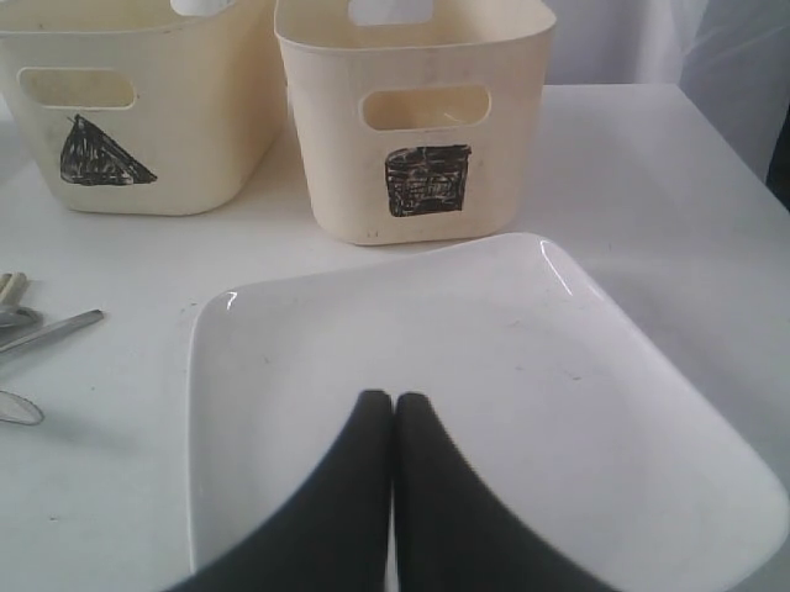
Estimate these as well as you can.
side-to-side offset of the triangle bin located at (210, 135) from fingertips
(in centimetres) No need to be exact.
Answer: Left 14cm.
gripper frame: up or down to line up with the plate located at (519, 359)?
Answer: Down.
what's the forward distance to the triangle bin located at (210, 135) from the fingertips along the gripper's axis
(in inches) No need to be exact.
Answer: 15in.
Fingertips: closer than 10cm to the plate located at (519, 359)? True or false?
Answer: False.
